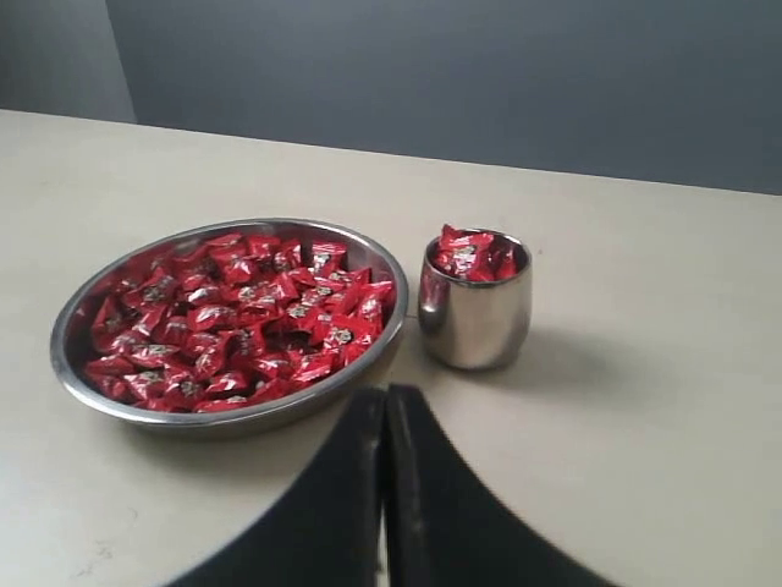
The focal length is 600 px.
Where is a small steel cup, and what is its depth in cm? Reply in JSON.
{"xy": [473, 323], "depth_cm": 36.5}
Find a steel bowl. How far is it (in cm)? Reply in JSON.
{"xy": [69, 349], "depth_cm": 37.7}
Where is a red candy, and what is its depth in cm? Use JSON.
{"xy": [224, 324], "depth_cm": 42.4}
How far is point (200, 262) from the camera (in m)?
0.485
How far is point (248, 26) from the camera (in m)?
1.036
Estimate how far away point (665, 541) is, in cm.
29.4
